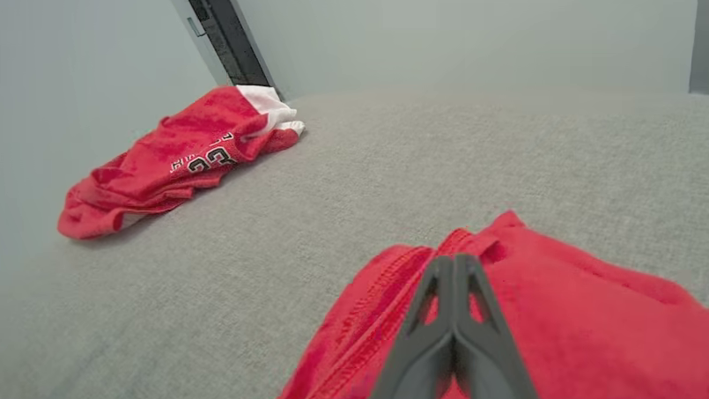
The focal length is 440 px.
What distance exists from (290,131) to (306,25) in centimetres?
64.6

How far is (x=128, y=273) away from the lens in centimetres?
35.7

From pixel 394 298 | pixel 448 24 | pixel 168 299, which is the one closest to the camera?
pixel 394 298

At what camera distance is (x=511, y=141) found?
0.308 metres

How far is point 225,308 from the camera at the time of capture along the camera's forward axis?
0.272m

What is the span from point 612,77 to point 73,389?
0.697 meters

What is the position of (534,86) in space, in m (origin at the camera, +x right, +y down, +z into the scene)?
(0.297, -0.189, 0.696)

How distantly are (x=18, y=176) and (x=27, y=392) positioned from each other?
60.3 centimetres

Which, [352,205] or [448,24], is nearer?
[352,205]

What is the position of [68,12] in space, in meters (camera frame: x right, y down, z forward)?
(-0.447, -0.294, 0.788)

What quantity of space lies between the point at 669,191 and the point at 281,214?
0.835 feet

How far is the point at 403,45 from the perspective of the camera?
0.848 metres

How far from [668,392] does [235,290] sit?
9.40 inches

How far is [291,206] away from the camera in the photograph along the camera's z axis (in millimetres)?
339

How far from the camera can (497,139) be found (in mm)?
317

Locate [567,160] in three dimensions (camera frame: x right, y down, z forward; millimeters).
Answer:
(136, -26, 263)

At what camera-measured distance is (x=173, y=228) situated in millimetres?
386

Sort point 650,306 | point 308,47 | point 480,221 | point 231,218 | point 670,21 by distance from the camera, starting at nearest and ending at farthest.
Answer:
point 650,306 < point 480,221 < point 231,218 < point 670,21 < point 308,47

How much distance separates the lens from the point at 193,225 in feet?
1.233

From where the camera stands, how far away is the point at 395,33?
84.9 cm

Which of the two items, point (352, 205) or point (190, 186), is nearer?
point (352, 205)

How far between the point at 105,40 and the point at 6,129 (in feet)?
0.677

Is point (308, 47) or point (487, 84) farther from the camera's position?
point (308, 47)
